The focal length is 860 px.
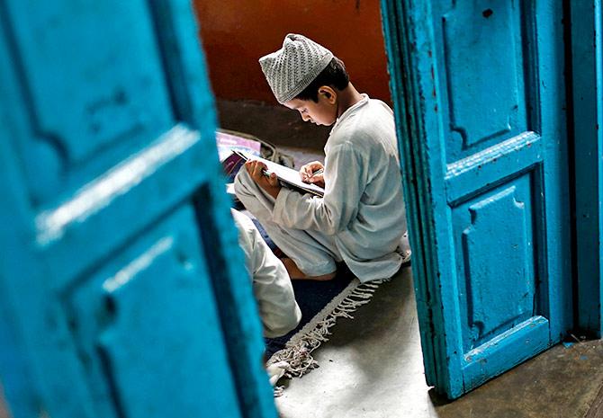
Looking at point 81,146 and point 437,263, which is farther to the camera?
point 437,263

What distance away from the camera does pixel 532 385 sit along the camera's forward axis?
311cm

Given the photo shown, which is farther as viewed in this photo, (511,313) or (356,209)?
(356,209)

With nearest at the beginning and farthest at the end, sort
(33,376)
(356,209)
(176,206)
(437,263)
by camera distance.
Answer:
(33,376), (176,206), (437,263), (356,209)

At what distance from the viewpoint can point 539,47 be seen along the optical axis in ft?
8.95

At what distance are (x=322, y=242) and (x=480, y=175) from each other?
135 centimetres

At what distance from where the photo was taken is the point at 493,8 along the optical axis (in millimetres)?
2574

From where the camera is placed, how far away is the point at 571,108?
290 cm

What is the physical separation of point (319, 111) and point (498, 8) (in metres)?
1.38

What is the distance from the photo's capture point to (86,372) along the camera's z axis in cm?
148

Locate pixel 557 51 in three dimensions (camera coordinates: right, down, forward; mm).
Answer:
(831, -511, 2785)

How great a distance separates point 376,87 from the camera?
17.7 ft

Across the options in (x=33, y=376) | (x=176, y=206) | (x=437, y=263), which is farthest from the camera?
(x=437, y=263)

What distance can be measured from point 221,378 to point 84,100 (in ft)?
2.34

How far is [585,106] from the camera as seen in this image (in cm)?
287

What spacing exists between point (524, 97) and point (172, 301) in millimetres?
1600

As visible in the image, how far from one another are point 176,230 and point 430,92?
1.14m

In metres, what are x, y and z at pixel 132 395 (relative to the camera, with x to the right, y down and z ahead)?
(-0.31, 0.35, 1.60)

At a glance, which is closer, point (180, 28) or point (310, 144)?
point (180, 28)

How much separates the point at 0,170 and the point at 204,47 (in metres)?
5.13

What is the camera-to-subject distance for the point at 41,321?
4.48 feet

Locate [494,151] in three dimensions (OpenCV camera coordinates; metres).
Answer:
(0.62, -0.19, 2.76)

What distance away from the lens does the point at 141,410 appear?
1.63m
